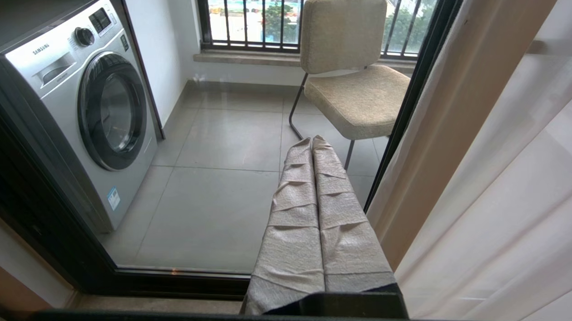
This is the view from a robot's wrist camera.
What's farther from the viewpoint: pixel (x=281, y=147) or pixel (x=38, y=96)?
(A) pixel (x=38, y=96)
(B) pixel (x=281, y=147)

(B) pixel (x=281, y=147)

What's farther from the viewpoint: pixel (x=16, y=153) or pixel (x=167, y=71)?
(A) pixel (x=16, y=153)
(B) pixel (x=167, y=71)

(B) pixel (x=167, y=71)

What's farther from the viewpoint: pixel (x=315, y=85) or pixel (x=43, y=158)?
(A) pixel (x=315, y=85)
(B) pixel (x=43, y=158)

(A) pixel (x=315, y=85)

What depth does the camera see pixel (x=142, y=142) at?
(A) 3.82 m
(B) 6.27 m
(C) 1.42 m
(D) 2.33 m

(C) 1.42 m

